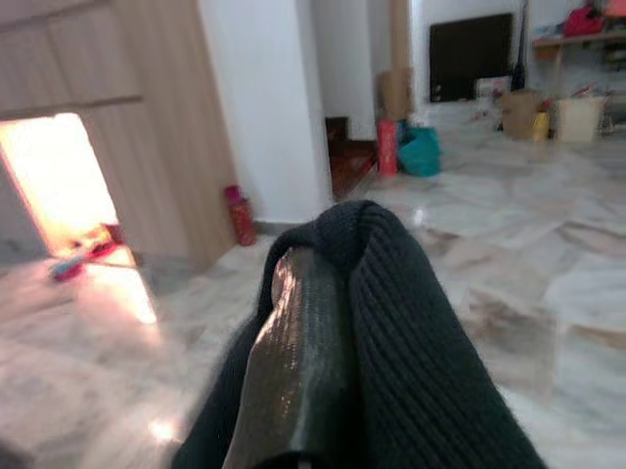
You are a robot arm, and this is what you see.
How far does the camera sit from the spot at (609, 363)?
a) 1100.2 cm
b) 104.1 cm
c) 228.4 cm
d) 501.3 cm
=> b
The spot at (371, 367) or the spot at (596, 421), farther from camera?
a) the spot at (371, 367)
b) the spot at (596, 421)
=> b
Is the spot at (340, 234) nearer to the point the photo was taken from than the spot at (492, 320)?
a) No
b) Yes
=> b
How far is the spot at (340, 234) away from the spot at (609, 363)?
a) 127.0 cm
b) 200.1 cm
c) 80.6 cm
=> a
Tell me how far into the scene the spot at (587, 357) sits, measured from the camera.
a) 219.6 cm
b) 51.9 cm
c) 451.5 cm
d) 106.8 cm
=> d
Judge whether the spot at (562, 350) lies more than 50 cm away from the camera.
a) No
b) Yes
=> b
Based on this photo, what's the distance between the spot at (587, 357) and the spot at (562, 350)?
a) 9.5 cm
b) 5.6 cm
c) 3.3 cm
d) 2.0 cm
=> b
